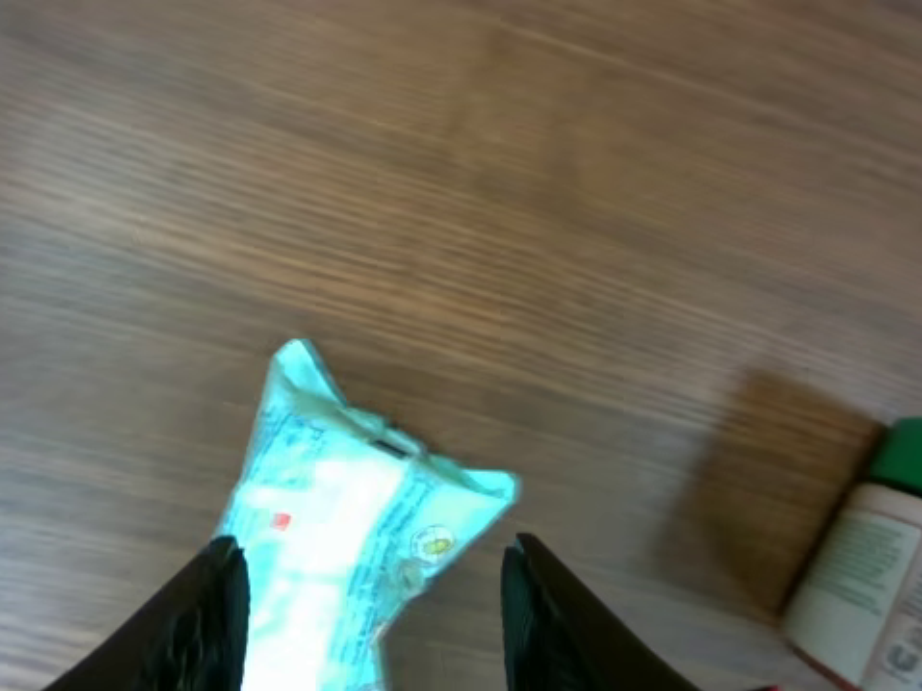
<question>To move the green-lidded jar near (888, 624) toward the frame edge it is already nearest, should the wrist yaw right or left?</question>
<answer>left</answer>
<question>Would a sideways shift to the camera's left take the gripper away from or toward the green-lidded jar?</question>
<answer>away from</answer>
